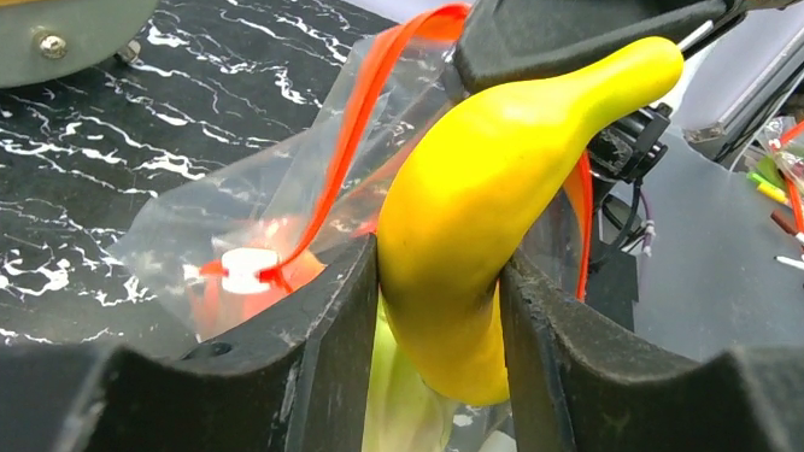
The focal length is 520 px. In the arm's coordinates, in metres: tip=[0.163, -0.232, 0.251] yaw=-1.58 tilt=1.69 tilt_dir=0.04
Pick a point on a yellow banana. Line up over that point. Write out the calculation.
Yellow banana: pixel (485, 171)
Where the gripper would land: (438, 257)
Error right in the picture: about -0.004 m
Error up in the picture: about -0.010 m, after correcting for the viewing angle (in raw pixels, the point is above the landing spot)
Picture right, in the arm's axes = (cos(yaw), sin(yaw)) = (cos(-1.58), sin(-1.58)) = (-0.009, -1.000)
Picture up, in the arm's axes = (-sin(yaw), cos(yaw)) = (1.000, -0.009)
Move = error right * picture right + error up * picture up = -0.004 * (-0.009, -1.000) + (-0.010) * (1.000, -0.009) = (-0.010, 0.004) m
Goal = tip + move = (0.163, -0.232) + (-0.010, 0.004) = (0.153, -0.228) m
Distance to move = sqrt((-0.010)^2 + 0.004^2) = 0.011 m
Lined up to begin with (within 0.02 m)? 0.011 < 0.02, so yes
